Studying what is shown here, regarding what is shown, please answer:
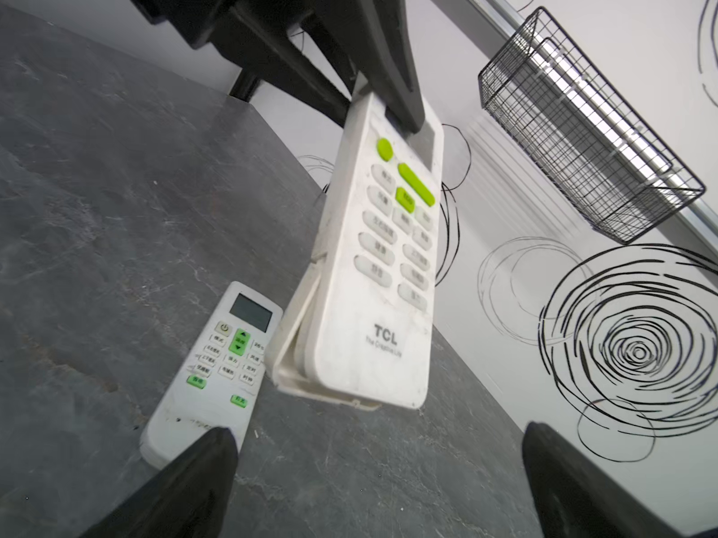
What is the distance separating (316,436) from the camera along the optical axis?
0.846ft

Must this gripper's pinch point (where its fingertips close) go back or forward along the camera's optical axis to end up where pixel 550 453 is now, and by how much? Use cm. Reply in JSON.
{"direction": "back", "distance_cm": 1.7}

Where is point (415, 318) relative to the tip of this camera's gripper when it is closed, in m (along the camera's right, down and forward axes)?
(0.017, -0.032, 0.020)

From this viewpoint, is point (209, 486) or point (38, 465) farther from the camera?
point (38, 465)

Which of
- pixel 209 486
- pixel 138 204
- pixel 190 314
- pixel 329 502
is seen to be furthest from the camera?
pixel 138 204

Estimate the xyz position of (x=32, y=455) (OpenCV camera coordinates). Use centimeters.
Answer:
(-15.5, 8.3, 15.4)

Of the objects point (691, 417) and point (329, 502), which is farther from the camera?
point (691, 417)

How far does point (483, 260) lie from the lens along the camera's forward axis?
578 millimetres

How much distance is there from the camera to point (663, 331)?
0.476m

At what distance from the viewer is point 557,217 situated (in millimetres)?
516

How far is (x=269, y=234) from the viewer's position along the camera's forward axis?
40.2cm

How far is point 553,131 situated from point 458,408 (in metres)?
0.440

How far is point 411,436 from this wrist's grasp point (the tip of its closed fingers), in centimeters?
28.2

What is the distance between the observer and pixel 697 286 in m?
0.449

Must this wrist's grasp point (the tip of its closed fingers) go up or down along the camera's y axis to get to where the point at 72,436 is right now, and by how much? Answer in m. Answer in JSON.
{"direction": "down", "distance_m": 0.032}

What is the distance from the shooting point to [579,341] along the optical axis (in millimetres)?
531

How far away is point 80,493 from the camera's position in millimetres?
156

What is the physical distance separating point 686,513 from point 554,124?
68.0cm

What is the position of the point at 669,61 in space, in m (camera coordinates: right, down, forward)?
(0.461, -0.289, 0.416)

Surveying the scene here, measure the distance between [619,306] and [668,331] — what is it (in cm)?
7.8

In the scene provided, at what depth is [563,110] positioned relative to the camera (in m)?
0.449

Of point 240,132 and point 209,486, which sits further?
point 240,132

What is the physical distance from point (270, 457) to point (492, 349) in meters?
0.497

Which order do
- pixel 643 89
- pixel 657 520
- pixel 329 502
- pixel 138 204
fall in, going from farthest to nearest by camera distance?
pixel 643 89 → pixel 138 204 → pixel 329 502 → pixel 657 520

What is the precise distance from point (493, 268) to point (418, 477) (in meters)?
0.390

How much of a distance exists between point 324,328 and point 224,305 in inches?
8.05

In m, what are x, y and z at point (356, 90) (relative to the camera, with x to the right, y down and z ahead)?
(-0.001, -0.073, 0.131)
